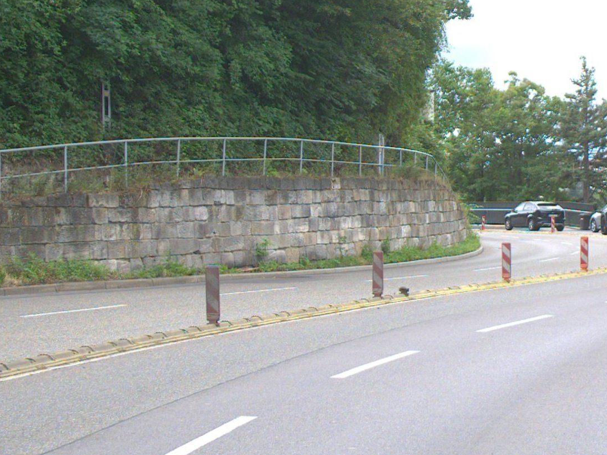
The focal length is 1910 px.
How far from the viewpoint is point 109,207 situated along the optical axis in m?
33.4

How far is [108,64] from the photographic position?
118ft

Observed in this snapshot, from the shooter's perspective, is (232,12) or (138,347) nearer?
(138,347)

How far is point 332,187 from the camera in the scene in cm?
4202

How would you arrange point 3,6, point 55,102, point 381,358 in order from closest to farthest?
point 381,358
point 3,6
point 55,102

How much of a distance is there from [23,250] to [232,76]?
10.2m

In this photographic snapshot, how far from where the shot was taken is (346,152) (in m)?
48.1

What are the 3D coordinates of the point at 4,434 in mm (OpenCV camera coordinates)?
(-1892, 1303, 12177)

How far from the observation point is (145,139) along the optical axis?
38.2 m

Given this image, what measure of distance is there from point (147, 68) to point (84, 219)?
5.91 meters

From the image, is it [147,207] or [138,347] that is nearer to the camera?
[138,347]

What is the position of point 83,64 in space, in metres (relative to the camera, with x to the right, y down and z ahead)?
(-4.12, -3.04, 35.89)

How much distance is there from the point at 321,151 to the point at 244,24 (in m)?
5.58

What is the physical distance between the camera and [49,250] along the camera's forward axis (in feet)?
104

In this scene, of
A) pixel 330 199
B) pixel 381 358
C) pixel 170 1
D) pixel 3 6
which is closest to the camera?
pixel 381 358

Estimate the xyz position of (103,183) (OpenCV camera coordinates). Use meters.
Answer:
(-3.52, -0.77, 33.71)

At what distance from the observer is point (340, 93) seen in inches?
1827

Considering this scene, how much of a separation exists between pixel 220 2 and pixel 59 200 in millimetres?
9131

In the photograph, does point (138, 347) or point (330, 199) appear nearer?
point (138, 347)

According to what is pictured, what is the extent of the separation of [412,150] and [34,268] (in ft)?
86.7

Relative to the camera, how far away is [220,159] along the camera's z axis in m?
40.5

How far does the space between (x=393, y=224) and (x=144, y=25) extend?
1077 cm

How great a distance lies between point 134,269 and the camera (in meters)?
33.8
